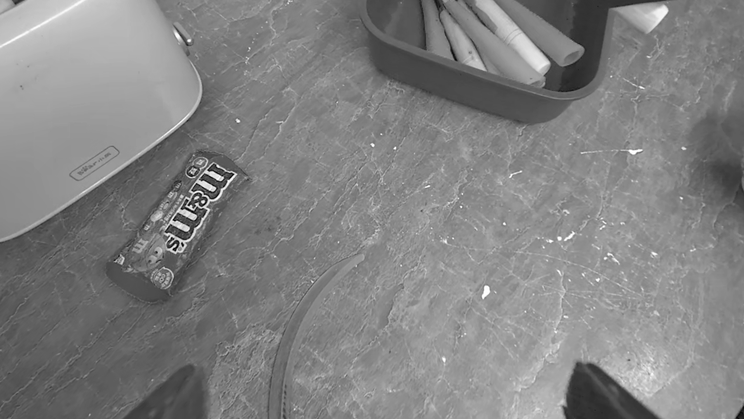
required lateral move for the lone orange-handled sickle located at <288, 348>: left
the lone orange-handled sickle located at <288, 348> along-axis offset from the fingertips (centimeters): 15.5
